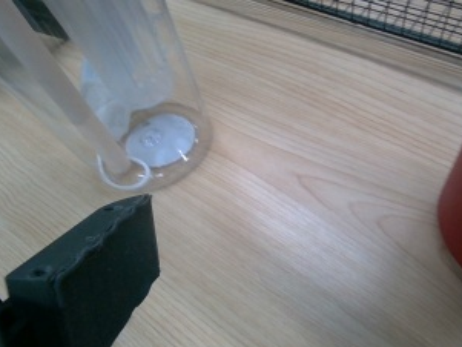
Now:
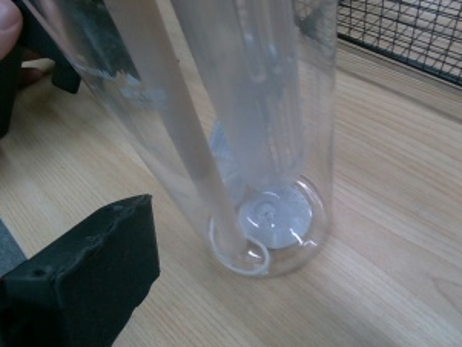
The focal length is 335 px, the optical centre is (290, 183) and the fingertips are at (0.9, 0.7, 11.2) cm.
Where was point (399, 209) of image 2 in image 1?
[275, 124]
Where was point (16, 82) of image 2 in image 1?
out of view
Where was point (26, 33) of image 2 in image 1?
out of view
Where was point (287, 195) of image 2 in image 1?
[173, 122]
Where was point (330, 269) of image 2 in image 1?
[207, 178]
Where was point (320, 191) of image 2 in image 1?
[201, 115]
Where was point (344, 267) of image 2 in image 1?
[220, 175]
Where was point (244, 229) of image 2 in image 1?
[130, 154]
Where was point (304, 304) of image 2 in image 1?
[181, 209]
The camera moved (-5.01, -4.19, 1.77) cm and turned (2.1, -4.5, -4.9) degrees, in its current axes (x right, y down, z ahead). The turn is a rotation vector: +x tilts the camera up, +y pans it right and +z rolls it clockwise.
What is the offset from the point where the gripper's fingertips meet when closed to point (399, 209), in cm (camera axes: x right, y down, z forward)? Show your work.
In image 1: (275, 124)
Lens distortion: small
Without the rotation = (275, 124) rotated by (-2.1, 4.5, 4.9) degrees = (306, 137)
Parallax in x = 306 - 399 = -93 px
Pixels from centre = 306 - 290 = 16 px
Depth = (focal length * move right - pixels from centre * move ahead) / parallax = (335 * (-5.01) - 16 * 1.77) / (-93) = (-1678.35 - 28.32) / (-93) = -1706.67 / (-93) = 18.4 cm
Right of the camera = (x - centre x) * depth / focal length = (399 - 290) * 18.4 / 335 = 6.0 cm
Down from the camera = (y - centre y) * depth / focal length = (209 - 183) * 18.4 / 335 = 1.4 cm
Offset = (right, down, depth) - fingertips = (6.0, 1.4, 18.4) - (0.9, 0.7, 11.2) = (5.1, 0.7, 7.2) cm
Would the fingertips close on that exact spot? no
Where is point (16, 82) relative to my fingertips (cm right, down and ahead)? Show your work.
In image 1: out of view, so can't triangulate
Depth by eye ≈ 24.0 cm
Right of the camera ≈ -19.9 cm
Down from the camera ≈ -7.4 cm
Offset = (right, down, depth) - fingertips = (-19.9, -7.4, 24.0) - (0.9, 0.7, 11.2) = (-20.8, -8.1, 12.8) cm
Would the fingertips close on that exact spot? no
